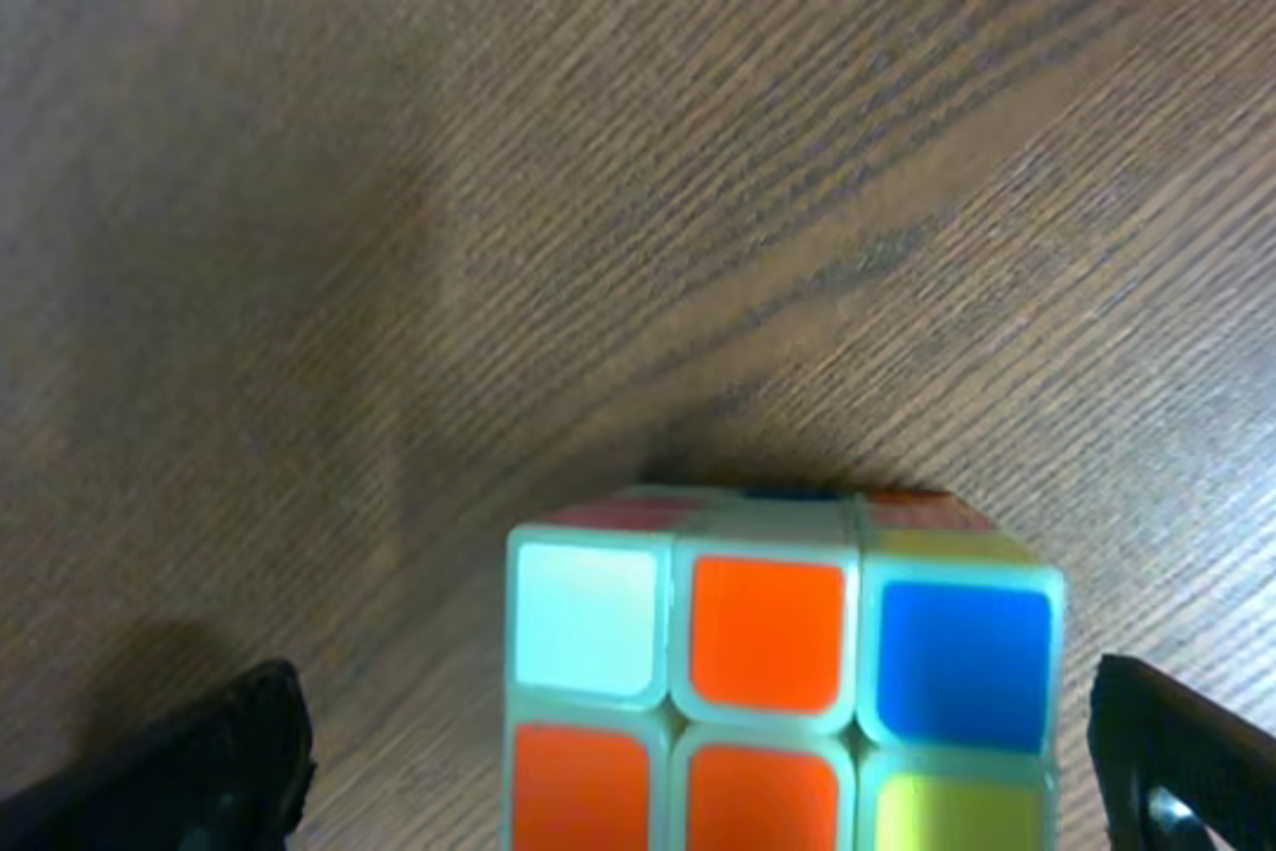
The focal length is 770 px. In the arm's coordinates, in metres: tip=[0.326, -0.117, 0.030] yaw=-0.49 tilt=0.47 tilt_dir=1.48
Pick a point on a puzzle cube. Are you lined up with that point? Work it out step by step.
Puzzle cube: at (762, 783)
Going straight down, the gripper lands at: (676, 704)
Offset right in the picture ~ 0.012 m
Offset up in the picture ~ -0.001 m
Picture right, in the arm's axes = (cos(yaw), sin(yaw)) = (cos(-0.49), sin(-0.49)) = (0.882, -0.471)
Picture up, in the arm's axes = (-sin(yaw), cos(yaw)) = (0.471, 0.882)
Move = offset right * picture right + offset up * picture up = 0.012 * (0.882, -0.471) + (-0.001) * (0.471, 0.882) = (0.010, -0.007) m
New position = tip + move = (0.326, -0.117) + (0.010, -0.007) = (0.336, -0.124) m
Length of the move = sqrt(0.010**2 + (-0.007)**2) = 0.012 m
Lined up (within 0.02 m)? 0.012 < 0.02, so yes
